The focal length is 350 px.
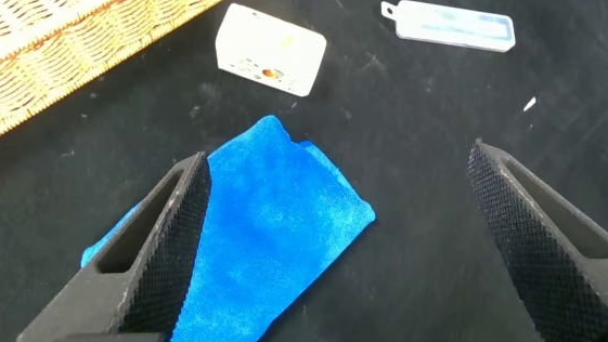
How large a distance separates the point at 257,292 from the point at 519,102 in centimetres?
31.1

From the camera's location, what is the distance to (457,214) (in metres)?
0.30

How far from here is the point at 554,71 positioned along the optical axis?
363mm

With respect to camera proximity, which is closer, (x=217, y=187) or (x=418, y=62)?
(x=217, y=187)

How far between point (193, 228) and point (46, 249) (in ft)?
0.67

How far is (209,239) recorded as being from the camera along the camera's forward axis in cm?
22.6

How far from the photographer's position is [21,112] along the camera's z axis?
0.25 m

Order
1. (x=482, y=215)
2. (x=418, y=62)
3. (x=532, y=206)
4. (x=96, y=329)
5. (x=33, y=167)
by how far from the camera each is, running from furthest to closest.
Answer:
(x=418, y=62), (x=482, y=215), (x=33, y=167), (x=532, y=206), (x=96, y=329)

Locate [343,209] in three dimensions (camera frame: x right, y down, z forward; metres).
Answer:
(0.029, 0.028, 0.254)

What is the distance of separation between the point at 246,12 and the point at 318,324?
9.55 inches

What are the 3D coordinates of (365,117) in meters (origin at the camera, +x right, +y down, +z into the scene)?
(0.055, -0.047, 0.309)

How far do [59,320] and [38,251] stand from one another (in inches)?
8.92

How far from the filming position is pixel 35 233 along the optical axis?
0.24 metres

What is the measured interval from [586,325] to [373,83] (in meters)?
0.27

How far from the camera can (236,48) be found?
265mm

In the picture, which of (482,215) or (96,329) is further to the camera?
(482,215)

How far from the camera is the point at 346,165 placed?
294 mm

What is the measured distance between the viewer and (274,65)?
26.9 cm

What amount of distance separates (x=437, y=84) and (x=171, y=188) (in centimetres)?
29.7

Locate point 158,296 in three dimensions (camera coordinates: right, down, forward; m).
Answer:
(-0.033, 0.029, 0.080)

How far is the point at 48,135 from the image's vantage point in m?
0.26

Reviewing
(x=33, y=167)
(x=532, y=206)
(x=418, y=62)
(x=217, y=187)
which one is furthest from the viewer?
(x=418, y=62)

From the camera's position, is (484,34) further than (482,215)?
Yes
